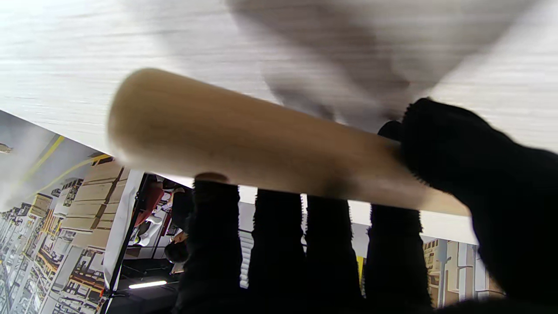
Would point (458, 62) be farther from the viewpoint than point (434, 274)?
No

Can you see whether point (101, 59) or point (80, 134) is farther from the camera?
point (80, 134)

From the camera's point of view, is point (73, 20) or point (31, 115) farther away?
point (31, 115)

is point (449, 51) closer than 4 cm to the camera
No

